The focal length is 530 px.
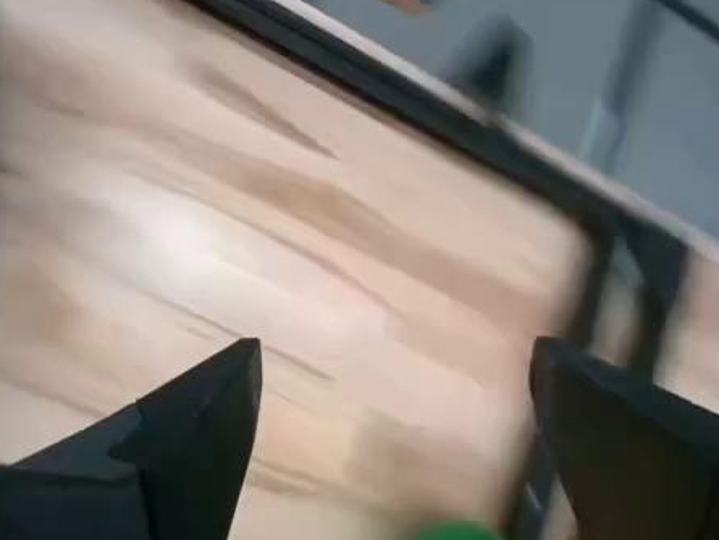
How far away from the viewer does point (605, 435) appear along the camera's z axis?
8.0 centimetres

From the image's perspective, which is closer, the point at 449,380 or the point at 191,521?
the point at 191,521

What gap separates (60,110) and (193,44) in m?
0.092

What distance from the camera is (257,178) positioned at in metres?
0.330

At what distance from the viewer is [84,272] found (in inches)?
11.48

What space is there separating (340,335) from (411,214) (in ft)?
0.312

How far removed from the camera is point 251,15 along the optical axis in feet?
1.090

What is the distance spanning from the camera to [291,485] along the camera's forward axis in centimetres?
29.7

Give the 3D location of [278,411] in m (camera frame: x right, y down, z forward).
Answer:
(-0.047, 0.082, 0.303)

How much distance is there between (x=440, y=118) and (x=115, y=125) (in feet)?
0.685

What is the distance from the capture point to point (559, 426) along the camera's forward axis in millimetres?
93

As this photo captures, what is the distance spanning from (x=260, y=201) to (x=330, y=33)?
0.121 metres

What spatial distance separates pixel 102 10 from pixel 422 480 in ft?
1.161

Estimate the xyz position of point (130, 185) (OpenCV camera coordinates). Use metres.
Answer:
(-0.137, -0.051, 0.308)

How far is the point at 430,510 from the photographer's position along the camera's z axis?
31.4 cm

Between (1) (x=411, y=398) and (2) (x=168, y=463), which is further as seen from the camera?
(1) (x=411, y=398)

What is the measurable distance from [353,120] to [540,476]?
10.13 inches

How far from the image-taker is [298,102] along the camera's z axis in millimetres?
347

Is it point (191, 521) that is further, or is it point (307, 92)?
point (307, 92)

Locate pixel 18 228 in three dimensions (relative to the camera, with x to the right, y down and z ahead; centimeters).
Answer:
(-19.2, -2.3, 28.6)

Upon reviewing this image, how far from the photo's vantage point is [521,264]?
364mm
